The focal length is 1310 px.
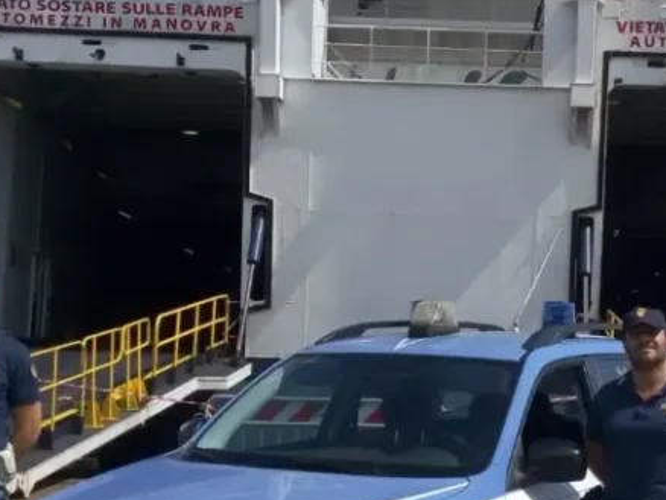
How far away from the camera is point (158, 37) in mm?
17822

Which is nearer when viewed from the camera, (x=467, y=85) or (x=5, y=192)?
(x=467, y=85)

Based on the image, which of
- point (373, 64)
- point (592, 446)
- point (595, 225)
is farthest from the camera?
point (373, 64)

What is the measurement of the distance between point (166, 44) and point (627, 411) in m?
13.8

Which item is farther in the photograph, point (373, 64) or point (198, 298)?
point (198, 298)

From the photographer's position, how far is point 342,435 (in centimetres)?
524

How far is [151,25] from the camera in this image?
17844mm

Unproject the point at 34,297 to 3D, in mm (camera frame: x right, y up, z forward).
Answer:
(-5067, -803, 22571)

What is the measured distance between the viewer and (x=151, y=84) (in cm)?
2119

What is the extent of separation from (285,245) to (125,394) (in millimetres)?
5622

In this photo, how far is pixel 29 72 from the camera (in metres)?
20.2

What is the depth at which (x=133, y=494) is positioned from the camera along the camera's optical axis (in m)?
4.69

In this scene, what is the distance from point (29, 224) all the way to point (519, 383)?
1815 centimetres

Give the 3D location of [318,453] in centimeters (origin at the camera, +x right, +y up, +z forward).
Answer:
(-6, -79, 509)

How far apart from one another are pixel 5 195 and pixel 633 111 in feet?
33.9

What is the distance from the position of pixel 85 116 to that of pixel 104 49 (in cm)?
655

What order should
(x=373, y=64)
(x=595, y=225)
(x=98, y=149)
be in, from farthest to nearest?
(x=98, y=149)
(x=373, y=64)
(x=595, y=225)

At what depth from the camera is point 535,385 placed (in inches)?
205

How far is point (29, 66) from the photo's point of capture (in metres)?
18.2

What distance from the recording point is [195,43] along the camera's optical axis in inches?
699

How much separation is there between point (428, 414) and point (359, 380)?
15.0 inches

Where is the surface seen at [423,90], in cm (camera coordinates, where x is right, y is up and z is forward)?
(121, 213, 1752)

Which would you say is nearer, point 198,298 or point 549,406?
point 549,406
